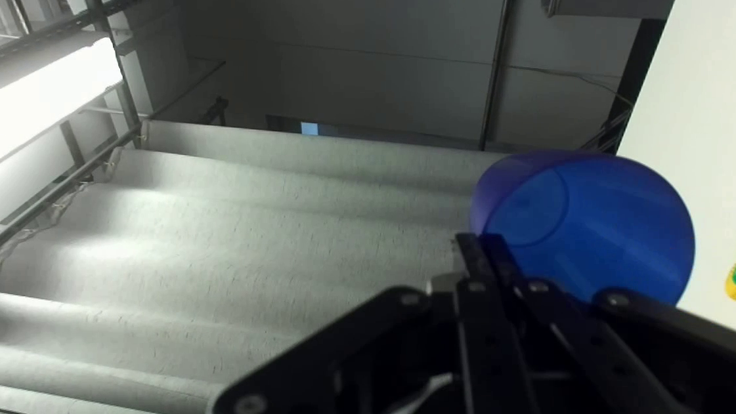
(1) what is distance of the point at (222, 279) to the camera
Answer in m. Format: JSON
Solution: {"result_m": 1.449}
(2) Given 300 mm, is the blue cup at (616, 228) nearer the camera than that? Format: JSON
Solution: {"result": true}
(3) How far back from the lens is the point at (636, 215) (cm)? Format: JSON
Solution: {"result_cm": 17.3}
